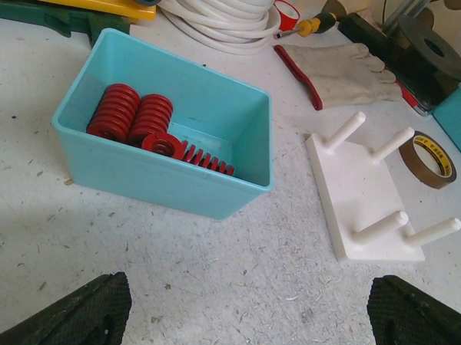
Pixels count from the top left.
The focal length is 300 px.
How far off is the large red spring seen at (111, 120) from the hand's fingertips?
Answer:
0.191 meters
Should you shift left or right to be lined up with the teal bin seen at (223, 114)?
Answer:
left
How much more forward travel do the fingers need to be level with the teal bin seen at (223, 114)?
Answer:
0.216 meters
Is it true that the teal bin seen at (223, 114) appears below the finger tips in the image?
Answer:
no
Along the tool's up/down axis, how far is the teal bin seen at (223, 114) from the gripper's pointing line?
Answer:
up by 0.011 meters
